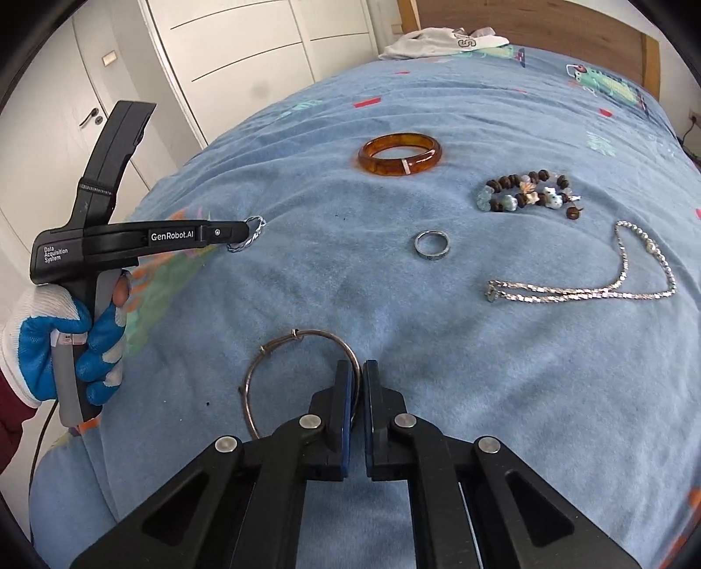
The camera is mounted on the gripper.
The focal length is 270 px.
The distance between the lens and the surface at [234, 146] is 383 millimeters.
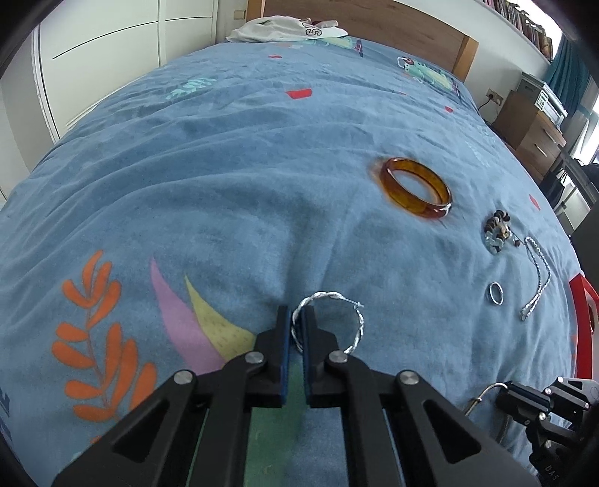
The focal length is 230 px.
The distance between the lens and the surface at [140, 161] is 156 millimeters.
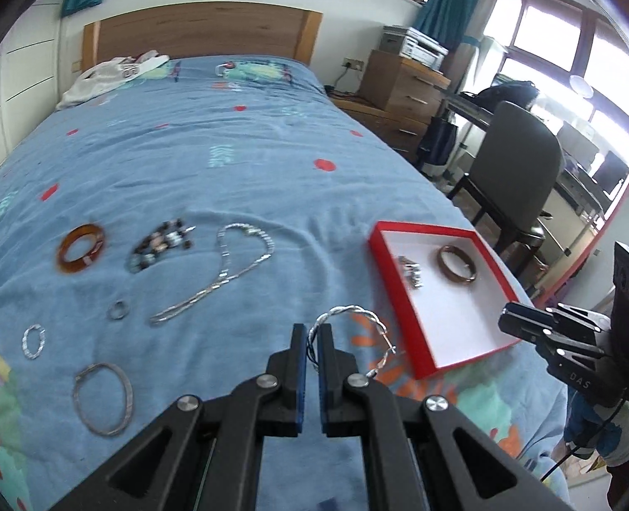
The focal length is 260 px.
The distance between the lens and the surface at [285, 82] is 1027 millimeters.
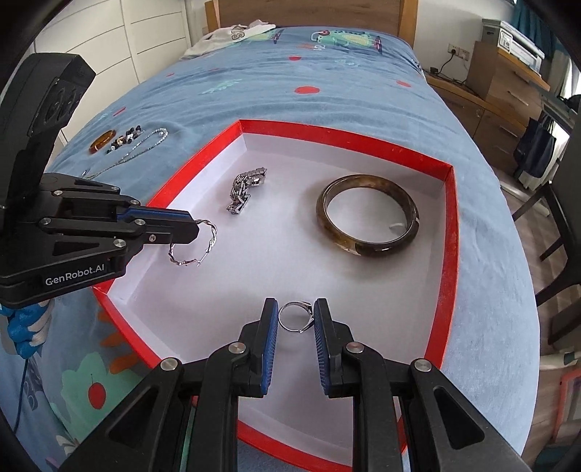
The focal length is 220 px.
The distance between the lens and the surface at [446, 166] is 135 millimeters.
